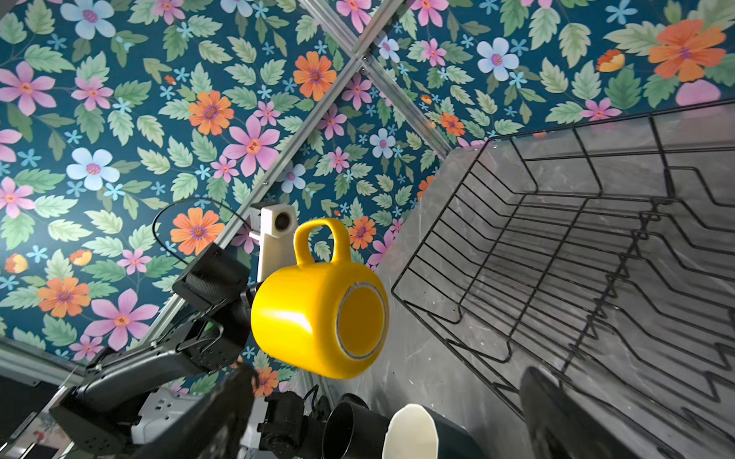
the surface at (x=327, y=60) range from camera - 78.1 centimetres.
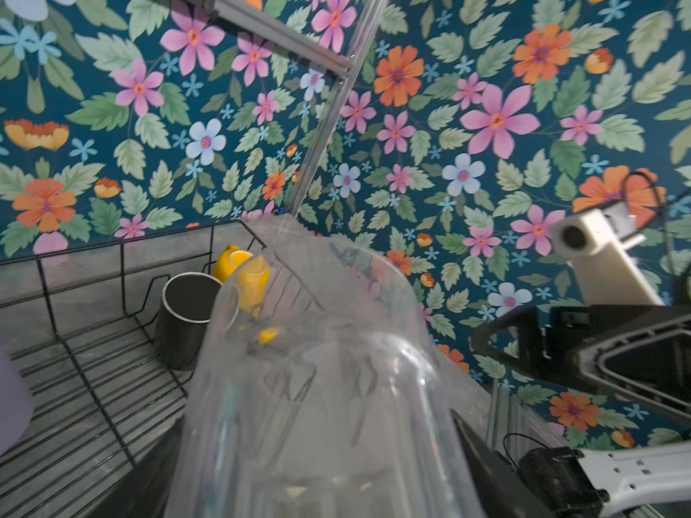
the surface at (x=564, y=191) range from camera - 61.4 centimetres.
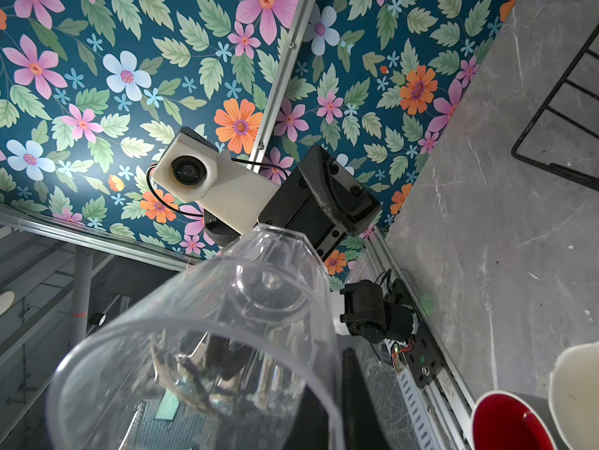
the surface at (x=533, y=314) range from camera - 28.0 centimetres.
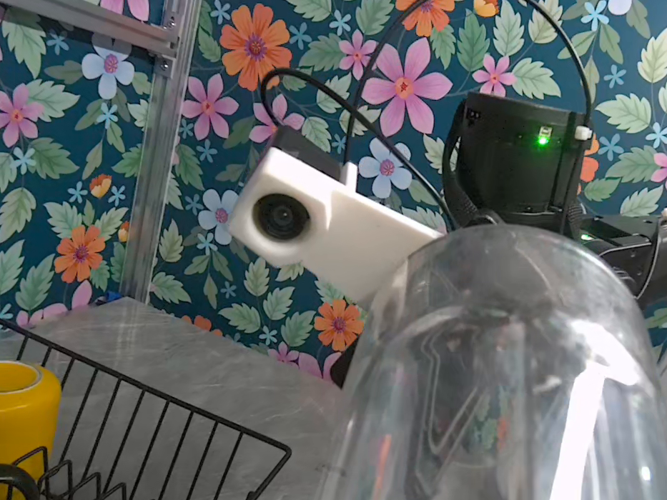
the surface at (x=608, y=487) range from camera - 6.1 centimetres.
